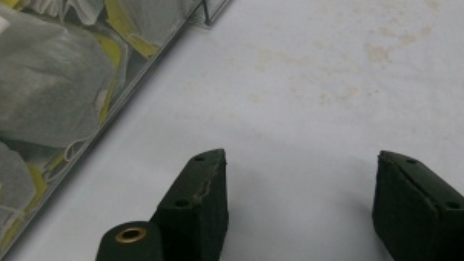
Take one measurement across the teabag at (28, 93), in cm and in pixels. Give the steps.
Real size: about 3.4 cm
Edges: (15, 138), (50, 22)
Apparent size = sqrt((50 - 15)^2 + (138 - 22)^2) = 121 px
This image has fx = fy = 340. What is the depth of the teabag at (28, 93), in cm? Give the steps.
Depth = focal length * real size / apparent size = 340 * 3.4 / 121 = 9.6 cm
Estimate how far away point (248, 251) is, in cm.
9.0
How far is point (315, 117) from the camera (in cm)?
13.1
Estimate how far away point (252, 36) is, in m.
0.15
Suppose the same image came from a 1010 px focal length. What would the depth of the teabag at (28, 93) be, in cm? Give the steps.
Depth = focal length * real size / apparent size = 1010 * 3.4 / 121 = 28.4 cm
